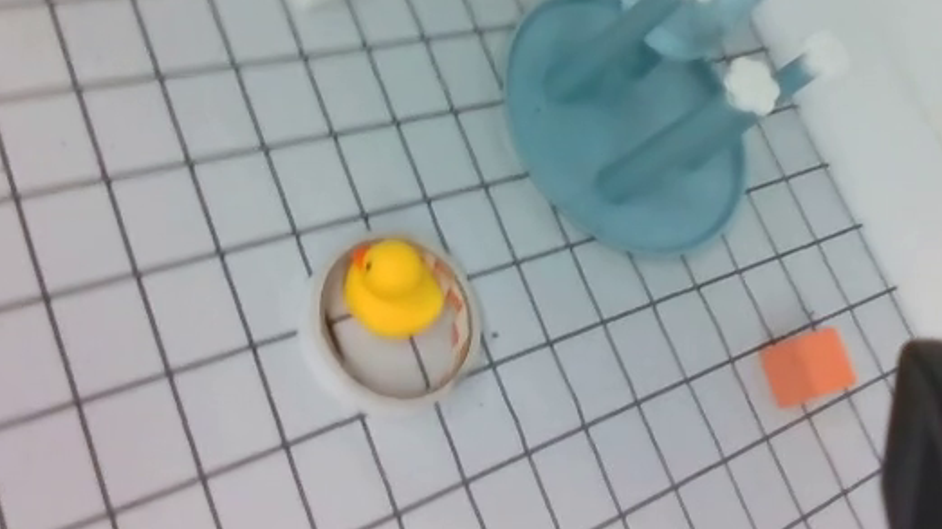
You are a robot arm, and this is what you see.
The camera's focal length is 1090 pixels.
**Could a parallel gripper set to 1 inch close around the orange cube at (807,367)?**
No.

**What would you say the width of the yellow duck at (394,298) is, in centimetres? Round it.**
I'd say 5 centimetres.

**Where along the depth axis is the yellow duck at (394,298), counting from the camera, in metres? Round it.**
About 0.54 metres from the camera.

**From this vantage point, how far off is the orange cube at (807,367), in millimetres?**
That's 660 millimetres.

